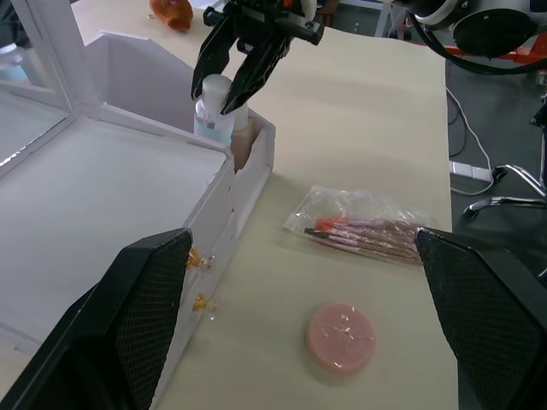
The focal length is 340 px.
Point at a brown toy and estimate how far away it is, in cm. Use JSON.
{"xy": [172, 12], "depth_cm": 62.6}
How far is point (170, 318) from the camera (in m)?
0.083
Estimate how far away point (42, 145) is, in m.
0.233
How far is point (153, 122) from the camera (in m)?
0.245
